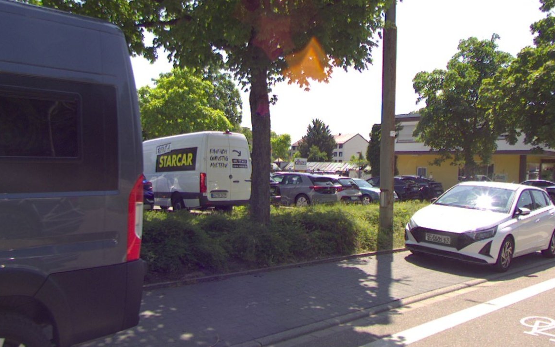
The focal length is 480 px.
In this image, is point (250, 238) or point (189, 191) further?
point (189, 191)

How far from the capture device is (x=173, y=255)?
644 centimetres

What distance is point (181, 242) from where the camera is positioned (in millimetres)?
6743

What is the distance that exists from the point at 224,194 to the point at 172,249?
795 cm

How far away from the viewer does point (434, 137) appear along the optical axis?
29636 mm

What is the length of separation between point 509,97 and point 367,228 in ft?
55.3

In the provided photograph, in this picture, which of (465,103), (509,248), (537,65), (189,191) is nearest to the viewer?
(509,248)

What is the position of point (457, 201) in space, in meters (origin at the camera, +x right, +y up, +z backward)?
(3.40, -0.53, -9.33)

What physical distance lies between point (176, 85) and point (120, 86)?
33.7 meters

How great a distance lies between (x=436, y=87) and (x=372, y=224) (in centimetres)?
2313

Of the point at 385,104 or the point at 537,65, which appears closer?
the point at 385,104

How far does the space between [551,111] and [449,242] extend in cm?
1666

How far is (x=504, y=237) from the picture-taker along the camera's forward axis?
8237mm

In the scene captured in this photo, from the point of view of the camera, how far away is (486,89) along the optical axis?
21.0 metres

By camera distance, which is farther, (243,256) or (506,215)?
(506,215)

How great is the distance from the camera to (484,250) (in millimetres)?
8154

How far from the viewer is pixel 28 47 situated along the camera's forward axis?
2720 mm

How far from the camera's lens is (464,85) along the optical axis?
27.4m

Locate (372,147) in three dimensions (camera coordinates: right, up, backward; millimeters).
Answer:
(9614, 2536, -49757)

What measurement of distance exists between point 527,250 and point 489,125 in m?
20.9

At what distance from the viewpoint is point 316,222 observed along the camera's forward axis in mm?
9325

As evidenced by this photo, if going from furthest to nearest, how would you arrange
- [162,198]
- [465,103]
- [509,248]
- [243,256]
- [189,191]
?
[465,103] → [162,198] → [189,191] → [509,248] → [243,256]

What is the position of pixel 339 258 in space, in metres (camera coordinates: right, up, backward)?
(1.06, -1.41, -8.34)
